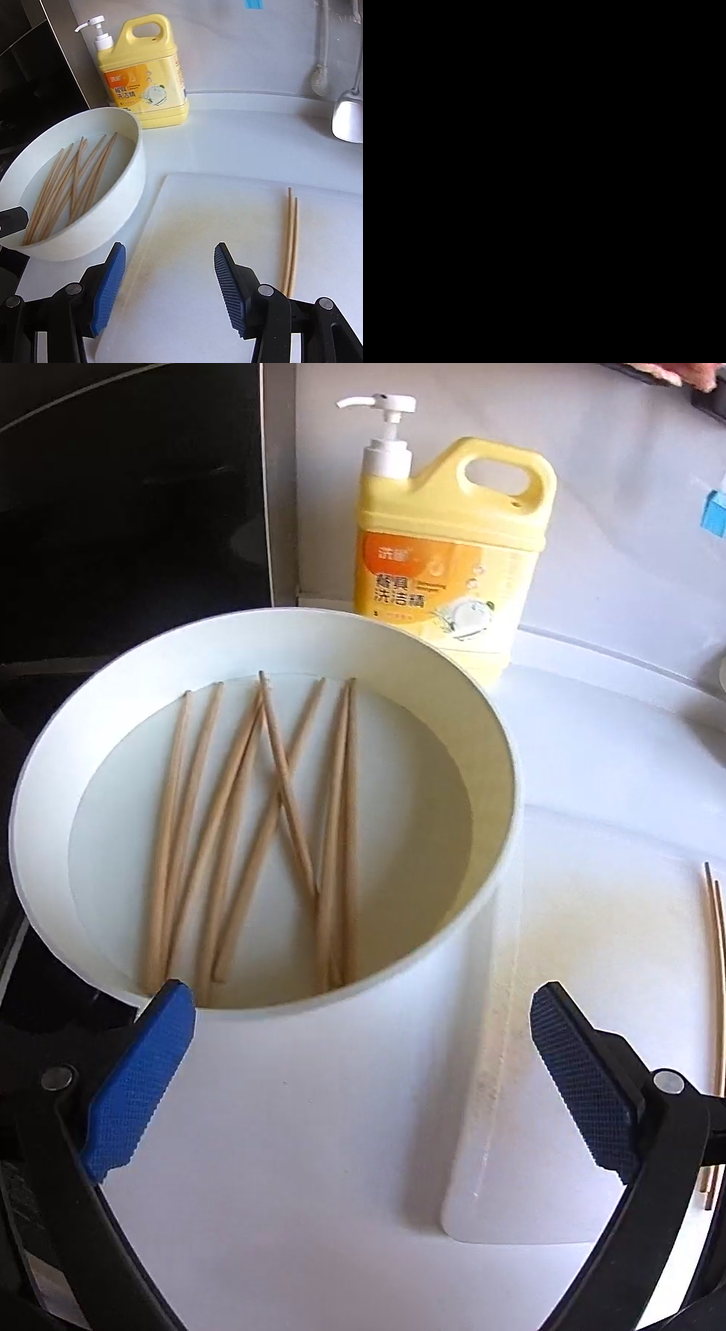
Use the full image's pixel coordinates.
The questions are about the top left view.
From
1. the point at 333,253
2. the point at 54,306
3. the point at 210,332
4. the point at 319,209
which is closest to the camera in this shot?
the point at 54,306

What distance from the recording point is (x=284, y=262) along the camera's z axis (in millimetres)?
194

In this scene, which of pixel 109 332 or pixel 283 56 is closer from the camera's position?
pixel 109 332

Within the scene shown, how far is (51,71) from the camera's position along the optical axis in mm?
337

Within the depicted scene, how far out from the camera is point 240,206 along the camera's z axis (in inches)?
9.95

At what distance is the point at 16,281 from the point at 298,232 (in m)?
0.415

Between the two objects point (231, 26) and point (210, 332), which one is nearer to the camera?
point (210, 332)

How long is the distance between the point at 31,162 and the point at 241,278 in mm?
441

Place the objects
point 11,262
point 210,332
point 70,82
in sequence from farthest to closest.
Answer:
point 70,82, point 11,262, point 210,332

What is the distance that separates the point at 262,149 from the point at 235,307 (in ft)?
0.970

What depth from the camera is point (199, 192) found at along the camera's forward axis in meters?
0.279

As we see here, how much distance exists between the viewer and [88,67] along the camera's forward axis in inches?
15.08

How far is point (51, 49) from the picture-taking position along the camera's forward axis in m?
0.298

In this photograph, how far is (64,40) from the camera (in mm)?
303

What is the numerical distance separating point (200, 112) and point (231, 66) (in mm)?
120

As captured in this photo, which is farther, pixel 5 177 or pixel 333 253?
pixel 5 177

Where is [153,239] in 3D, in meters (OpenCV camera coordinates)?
(-0.033, 0.069, 0.244)

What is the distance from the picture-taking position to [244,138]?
351 mm

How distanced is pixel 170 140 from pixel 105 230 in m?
0.212

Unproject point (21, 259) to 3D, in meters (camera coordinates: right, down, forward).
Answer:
(-0.271, 0.127, 0.266)

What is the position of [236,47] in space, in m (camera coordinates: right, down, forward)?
(0.104, -0.253, 0.332)

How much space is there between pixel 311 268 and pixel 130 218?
0.775 ft

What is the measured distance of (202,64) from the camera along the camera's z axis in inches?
14.80
